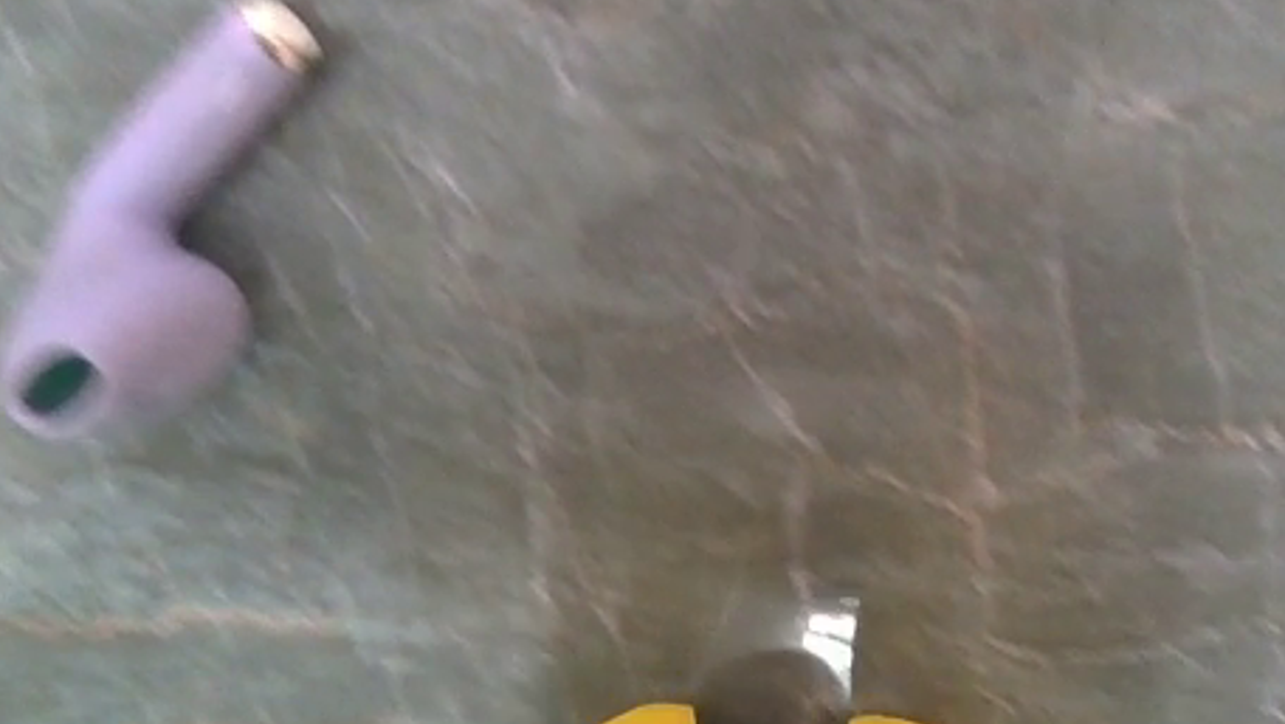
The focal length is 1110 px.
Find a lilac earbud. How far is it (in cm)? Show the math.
Position in the image: (131, 325)
Endpoints: (80, 436), (278, 3)
Apparent size = √((278 − 80)² + (436 − 3)²) = 476 px
True size ≈ 3.2 cm
Depth = focal length × true size / apparent size = 1110 × 3.2 / 476 = 7.5 cm
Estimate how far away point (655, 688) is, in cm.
9.4
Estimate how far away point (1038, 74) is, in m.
0.074
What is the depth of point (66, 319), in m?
0.071
